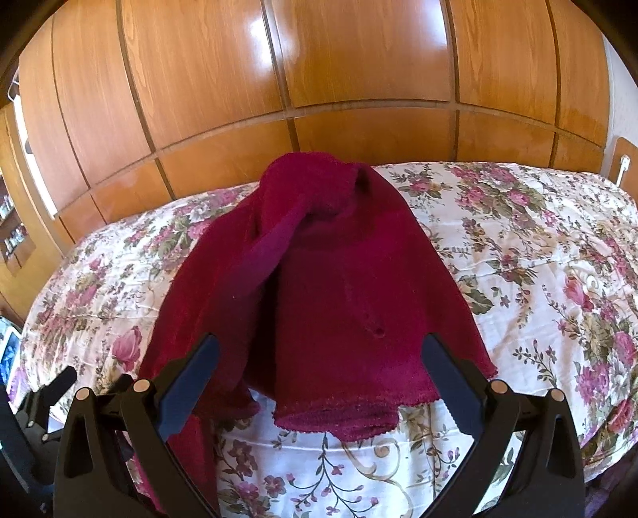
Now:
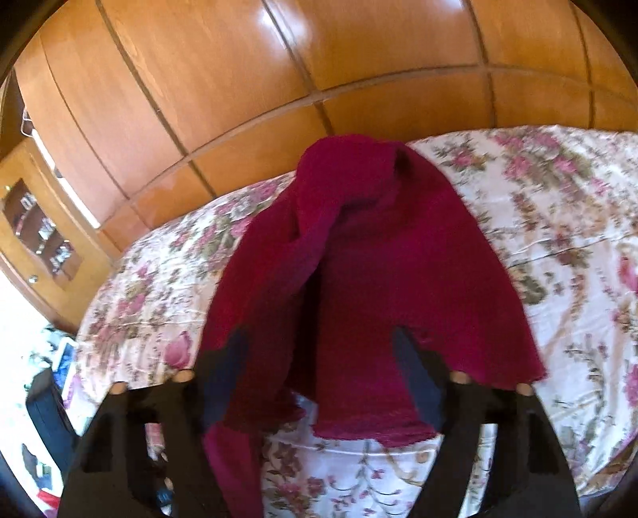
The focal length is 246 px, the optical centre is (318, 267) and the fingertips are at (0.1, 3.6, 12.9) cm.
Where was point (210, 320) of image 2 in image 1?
[163, 316]
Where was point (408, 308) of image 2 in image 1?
[363, 308]
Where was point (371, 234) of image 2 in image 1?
[329, 241]
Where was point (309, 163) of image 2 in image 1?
[274, 174]
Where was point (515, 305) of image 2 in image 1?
[465, 313]
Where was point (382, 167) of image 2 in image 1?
[345, 184]
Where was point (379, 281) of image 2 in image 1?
[336, 283]
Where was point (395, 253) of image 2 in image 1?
[351, 260]
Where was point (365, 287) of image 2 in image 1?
[322, 287]
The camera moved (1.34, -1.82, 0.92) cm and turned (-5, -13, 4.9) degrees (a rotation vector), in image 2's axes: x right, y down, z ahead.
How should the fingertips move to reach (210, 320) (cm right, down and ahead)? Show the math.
Match in image 1: (163, 316)
Lens distortion: too large to triangulate
Depth ≈ 26.8 cm
Right of the camera ≈ -12.9 cm
Down from the camera ≈ 6.3 cm
From the fingertips = (right, down, depth) - fingertips = (-12.9, 6.3, 26.8) - (0.1, 3.6, 12.9) = (-13.0, 2.7, 13.9) cm
Between the fingers? no
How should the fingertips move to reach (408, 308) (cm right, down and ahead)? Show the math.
Match in image 1: (363, 308)
Lens distortion: small
With the camera's turn undone = (363, 308) rotated by (5, 13, -4.9) degrees = (426, 282)
Disparity in y = 282 - 308 = -26 px
Pixels from centre = 282 - 267 = 15 px
Depth = (focal length * move down - pixels from centre * move ahead) / disparity = (246 * (-1.82) - 15 * 0.92) / (-26) = (-447.72 - 13.8) / (-26) = -461.52 / (-26) = 17.8 cm
Right of the camera ≈ 6.9 cm
Down from the camera ≈ 3.2 cm
From the fingertips = (right, down, depth) - fingertips = (6.9, 3.2, 17.8) - (0.1, 3.6, 12.9) = (6.8, -0.4, 4.9) cm
Between the fingers? no
